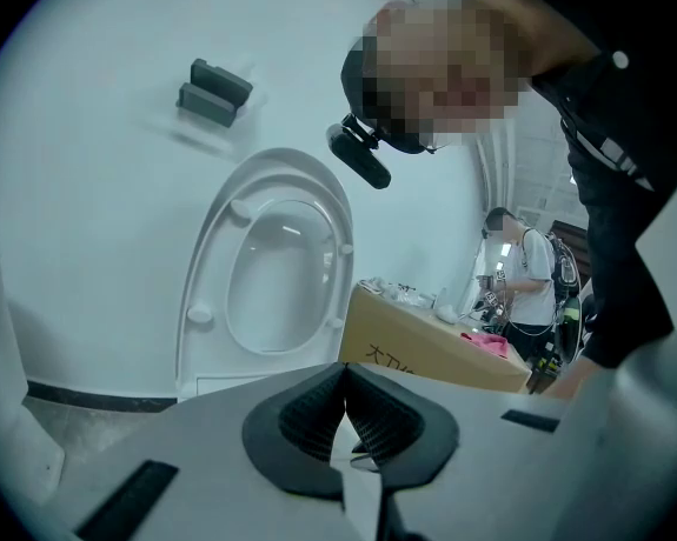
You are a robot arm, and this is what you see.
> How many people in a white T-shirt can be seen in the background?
One person in a white T-shirt can be seen in the background.
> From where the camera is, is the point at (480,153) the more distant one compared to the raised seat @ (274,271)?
Yes
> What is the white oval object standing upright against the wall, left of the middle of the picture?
It is a toilet seat with its lid, both raised.
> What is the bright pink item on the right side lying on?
It is lying on top of a brown cardboard box.
